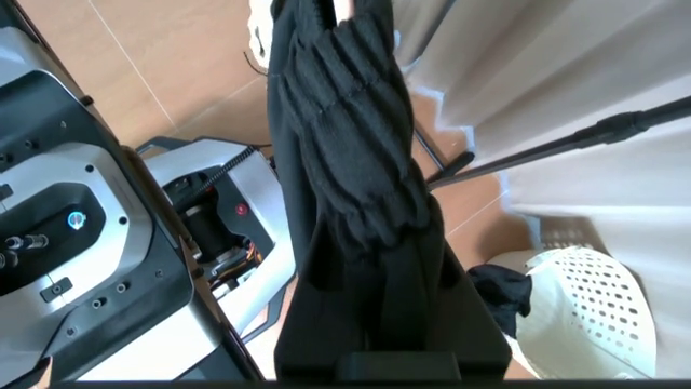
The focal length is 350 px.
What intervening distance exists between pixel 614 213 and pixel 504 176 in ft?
1.55

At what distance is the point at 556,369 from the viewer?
1053mm

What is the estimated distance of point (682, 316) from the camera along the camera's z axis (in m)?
0.84

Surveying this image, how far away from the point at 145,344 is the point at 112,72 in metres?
1.19

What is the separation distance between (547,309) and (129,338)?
4.431ft

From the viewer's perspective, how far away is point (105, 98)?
118.8 centimetres

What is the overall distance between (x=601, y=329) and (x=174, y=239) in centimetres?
129.0

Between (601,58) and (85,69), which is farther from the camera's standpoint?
(85,69)

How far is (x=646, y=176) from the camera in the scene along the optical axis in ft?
2.27

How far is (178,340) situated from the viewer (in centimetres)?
34.2

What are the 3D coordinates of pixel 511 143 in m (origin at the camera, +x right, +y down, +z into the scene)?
(0.490, -0.152, 0.995)

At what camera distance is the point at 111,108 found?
1.19m

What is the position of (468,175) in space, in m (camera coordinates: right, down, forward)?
(0.315, -0.051, 0.861)

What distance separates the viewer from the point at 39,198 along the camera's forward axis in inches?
13.30

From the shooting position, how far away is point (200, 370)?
1.144 ft

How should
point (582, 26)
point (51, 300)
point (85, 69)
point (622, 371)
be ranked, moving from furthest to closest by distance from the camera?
point (85, 69), point (622, 371), point (582, 26), point (51, 300)

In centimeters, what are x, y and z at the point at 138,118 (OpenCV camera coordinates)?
(-69.7, -26.8, 119.3)

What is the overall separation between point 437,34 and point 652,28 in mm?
481

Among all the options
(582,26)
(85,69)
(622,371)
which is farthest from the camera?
(85,69)

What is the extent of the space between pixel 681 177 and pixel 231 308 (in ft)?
3.38

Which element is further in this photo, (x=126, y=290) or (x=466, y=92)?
(x=466, y=92)

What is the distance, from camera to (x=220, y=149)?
0.96 metres
